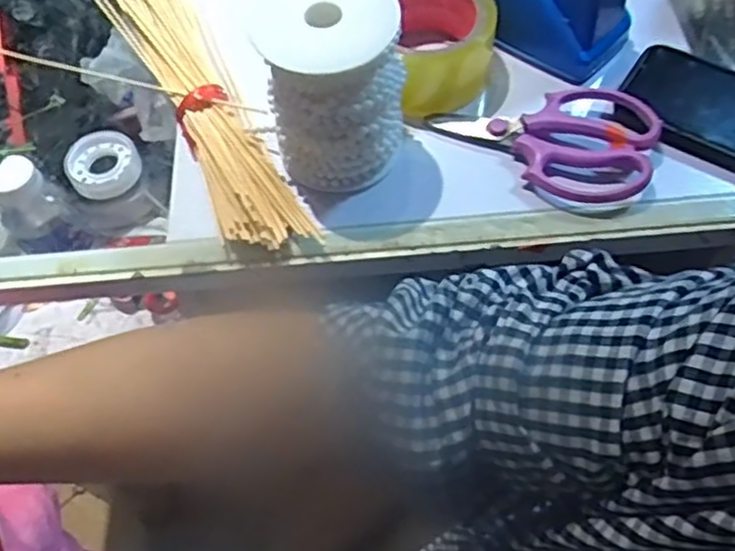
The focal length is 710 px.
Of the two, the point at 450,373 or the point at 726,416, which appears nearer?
the point at 726,416

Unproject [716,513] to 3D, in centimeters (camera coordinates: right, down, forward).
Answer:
(10.8, 7.4, 22.1)

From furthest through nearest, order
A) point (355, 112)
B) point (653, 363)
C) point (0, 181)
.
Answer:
point (0, 181)
point (355, 112)
point (653, 363)

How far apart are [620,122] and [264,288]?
28.5cm

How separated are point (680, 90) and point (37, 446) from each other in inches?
18.66

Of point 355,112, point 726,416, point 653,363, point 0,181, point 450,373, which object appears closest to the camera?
point 726,416

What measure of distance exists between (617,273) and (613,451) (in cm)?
7.9

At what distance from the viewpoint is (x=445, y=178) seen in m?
0.511

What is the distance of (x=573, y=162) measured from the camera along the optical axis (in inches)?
19.47

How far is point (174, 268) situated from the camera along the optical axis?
1.591 feet

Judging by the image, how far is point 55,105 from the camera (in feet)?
2.016

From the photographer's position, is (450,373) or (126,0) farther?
(126,0)

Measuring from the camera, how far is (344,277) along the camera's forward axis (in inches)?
19.29

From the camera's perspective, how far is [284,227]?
0.471 m

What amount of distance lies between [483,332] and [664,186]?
0.282 meters

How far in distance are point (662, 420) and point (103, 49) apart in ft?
1.792

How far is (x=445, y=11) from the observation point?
55.8cm

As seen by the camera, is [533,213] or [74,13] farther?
[74,13]

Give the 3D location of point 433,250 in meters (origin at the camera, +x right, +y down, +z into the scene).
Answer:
(0.045, -0.017, 0.481)

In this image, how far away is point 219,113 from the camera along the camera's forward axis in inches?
20.38

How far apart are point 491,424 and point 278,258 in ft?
0.819

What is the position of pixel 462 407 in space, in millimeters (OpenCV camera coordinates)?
(36, 50, 267)

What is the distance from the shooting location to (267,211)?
1.547ft
